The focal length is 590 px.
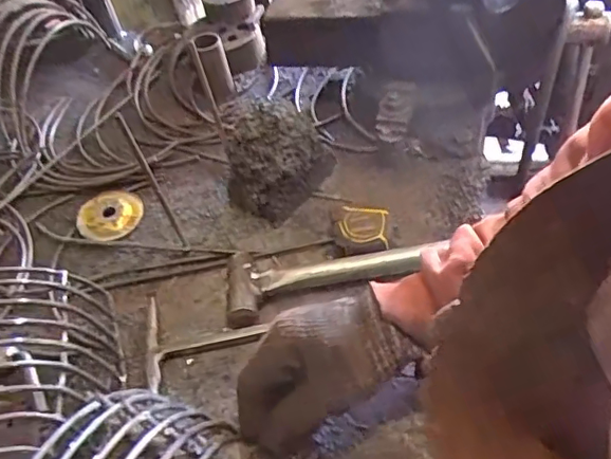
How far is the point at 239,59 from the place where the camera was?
0.827 metres

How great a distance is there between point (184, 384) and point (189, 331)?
54 millimetres

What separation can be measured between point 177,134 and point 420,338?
17.83 inches

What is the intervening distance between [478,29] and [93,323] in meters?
0.489

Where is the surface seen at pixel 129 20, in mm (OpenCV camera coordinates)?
(-443, -526, 1493)

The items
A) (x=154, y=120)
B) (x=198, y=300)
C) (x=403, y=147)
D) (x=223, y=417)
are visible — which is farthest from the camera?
(x=154, y=120)

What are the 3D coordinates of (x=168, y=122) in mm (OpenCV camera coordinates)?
(-175, -137, 758)

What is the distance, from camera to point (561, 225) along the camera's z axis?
0.783ft

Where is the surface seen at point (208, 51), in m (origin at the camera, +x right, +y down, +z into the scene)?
(-0.121, -0.224, 0.742)

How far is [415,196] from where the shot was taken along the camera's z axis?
0.637 m

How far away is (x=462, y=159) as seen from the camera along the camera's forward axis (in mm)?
650

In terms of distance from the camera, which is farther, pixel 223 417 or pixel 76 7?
pixel 76 7

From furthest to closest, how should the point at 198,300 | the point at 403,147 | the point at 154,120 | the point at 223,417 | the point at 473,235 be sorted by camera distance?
1. the point at 154,120
2. the point at 403,147
3. the point at 198,300
4. the point at 223,417
5. the point at 473,235

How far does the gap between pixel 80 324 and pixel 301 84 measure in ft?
1.369

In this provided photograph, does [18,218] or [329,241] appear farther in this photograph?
[18,218]

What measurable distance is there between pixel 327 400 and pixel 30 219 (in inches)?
17.18

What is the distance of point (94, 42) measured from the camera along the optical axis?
0.855m

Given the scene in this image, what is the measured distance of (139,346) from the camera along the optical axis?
1.845 feet

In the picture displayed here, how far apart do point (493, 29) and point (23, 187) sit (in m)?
0.560

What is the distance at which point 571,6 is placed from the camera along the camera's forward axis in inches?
22.64

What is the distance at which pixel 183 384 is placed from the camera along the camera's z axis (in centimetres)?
53.2

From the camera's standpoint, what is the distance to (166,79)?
2.650ft

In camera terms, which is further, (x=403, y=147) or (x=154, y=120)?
(x=154, y=120)
